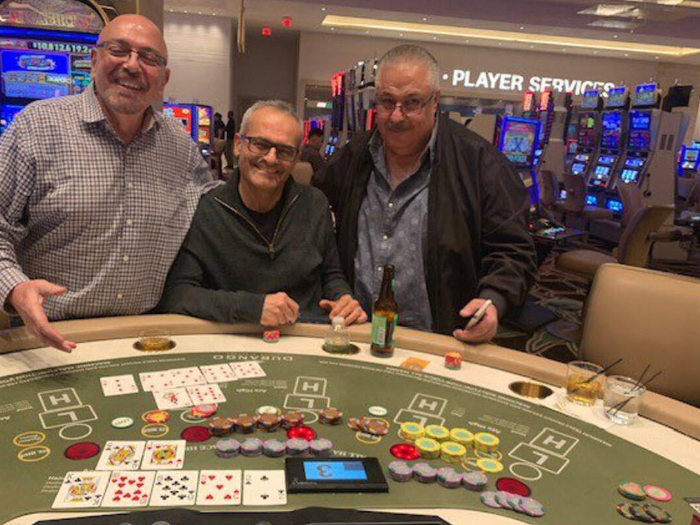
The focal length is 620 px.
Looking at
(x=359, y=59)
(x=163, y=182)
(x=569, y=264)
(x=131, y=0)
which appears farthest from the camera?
(x=359, y=59)

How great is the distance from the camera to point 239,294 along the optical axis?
1888mm

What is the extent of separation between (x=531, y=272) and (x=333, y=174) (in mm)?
885

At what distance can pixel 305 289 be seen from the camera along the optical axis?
86.7 inches

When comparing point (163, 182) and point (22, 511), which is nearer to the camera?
point (22, 511)

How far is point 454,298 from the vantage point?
2379mm

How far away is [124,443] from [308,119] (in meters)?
13.5

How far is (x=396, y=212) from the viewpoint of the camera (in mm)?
2353

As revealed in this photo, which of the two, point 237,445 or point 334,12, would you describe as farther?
point 334,12

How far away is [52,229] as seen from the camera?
183 cm

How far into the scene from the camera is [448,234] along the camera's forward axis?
7.50ft

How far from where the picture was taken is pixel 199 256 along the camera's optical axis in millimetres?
2090

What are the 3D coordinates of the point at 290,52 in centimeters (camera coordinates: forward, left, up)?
(1596, 154, 542)

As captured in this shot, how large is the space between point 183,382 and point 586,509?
3.10 feet

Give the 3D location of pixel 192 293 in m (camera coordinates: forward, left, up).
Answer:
(1.96, 0.50, -0.10)

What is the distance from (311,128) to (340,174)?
26.0 feet

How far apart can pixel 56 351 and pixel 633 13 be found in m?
10.1

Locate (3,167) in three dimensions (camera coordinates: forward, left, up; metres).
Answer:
(1.76, 0.99, 0.27)

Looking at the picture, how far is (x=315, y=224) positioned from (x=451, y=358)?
29.0 inches

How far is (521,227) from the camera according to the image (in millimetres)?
2323

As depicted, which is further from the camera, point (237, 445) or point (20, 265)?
point (20, 265)

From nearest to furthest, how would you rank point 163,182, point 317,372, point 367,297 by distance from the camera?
point 317,372, point 163,182, point 367,297

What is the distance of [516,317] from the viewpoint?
17.5 ft
